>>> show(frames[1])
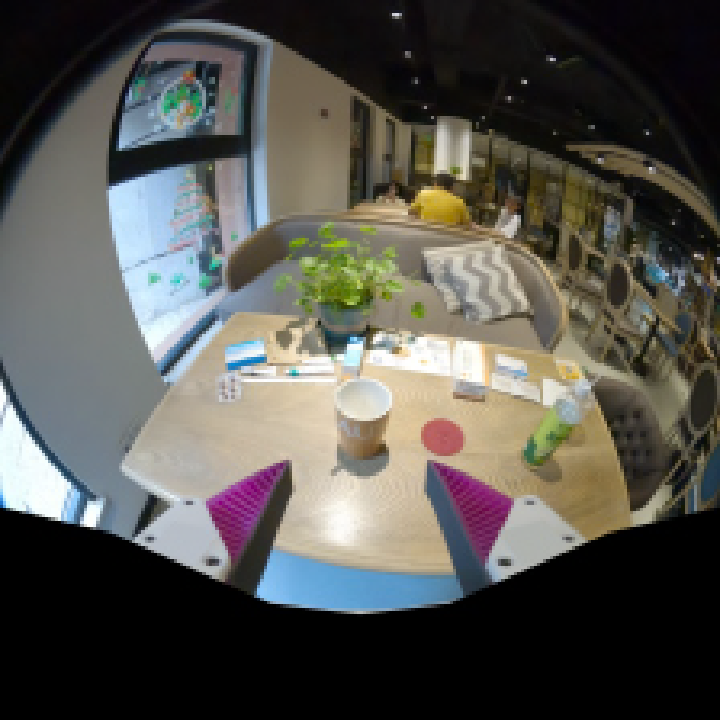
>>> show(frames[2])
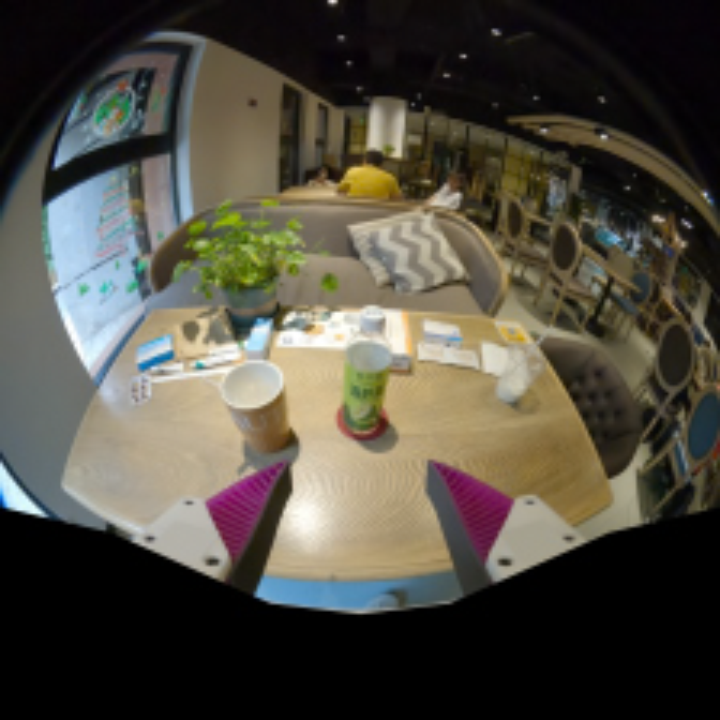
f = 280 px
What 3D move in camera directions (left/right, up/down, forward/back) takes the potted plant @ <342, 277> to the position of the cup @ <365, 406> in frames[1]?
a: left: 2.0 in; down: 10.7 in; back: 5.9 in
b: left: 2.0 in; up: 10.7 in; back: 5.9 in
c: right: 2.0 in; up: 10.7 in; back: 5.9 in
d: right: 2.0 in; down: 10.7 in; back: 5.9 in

d

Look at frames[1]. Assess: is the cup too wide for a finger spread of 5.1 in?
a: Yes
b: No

b

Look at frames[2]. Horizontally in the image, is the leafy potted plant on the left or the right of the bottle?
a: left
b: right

a

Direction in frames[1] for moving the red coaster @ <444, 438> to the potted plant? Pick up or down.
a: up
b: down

a

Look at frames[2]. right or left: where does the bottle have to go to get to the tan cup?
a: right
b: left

b

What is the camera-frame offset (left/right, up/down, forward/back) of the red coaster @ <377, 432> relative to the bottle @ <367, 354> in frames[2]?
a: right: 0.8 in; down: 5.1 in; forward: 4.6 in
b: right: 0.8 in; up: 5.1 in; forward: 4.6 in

a

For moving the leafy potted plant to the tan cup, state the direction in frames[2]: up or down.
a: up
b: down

b

